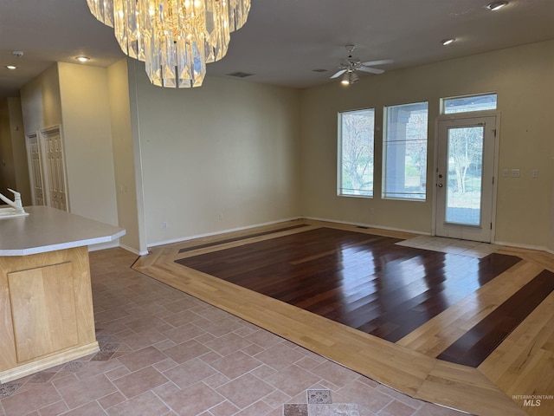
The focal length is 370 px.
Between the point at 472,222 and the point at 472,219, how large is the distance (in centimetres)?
4

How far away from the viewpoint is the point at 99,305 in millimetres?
3699

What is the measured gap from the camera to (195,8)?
2.69 m

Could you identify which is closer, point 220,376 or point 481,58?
point 220,376

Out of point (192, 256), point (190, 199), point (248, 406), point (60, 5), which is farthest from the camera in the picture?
point (190, 199)

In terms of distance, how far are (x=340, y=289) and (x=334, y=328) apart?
92cm

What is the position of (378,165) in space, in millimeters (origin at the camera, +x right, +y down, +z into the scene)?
(1942, -802, 7137)

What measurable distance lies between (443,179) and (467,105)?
1.22 m

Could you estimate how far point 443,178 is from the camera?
6250mm

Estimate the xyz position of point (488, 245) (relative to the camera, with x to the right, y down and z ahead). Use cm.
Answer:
(322, 57, 570)

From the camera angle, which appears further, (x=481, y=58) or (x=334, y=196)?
(x=334, y=196)

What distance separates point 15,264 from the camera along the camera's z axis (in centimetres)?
246

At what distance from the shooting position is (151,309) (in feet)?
11.7

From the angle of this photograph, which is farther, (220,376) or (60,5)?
(60,5)

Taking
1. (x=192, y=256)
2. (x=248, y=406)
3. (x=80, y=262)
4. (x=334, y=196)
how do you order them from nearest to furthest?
(x=248, y=406) < (x=80, y=262) < (x=192, y=256) < (x=334, y=196)

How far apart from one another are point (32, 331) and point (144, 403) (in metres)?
1.01

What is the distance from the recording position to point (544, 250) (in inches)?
209

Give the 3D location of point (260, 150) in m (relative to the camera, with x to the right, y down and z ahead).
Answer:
(-0.33, -1.18, 7.67)

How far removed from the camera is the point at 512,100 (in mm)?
5418

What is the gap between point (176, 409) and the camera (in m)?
2.14

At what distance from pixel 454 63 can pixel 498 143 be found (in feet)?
4.74

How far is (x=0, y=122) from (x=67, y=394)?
30.2ft

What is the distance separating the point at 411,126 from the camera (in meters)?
6.62
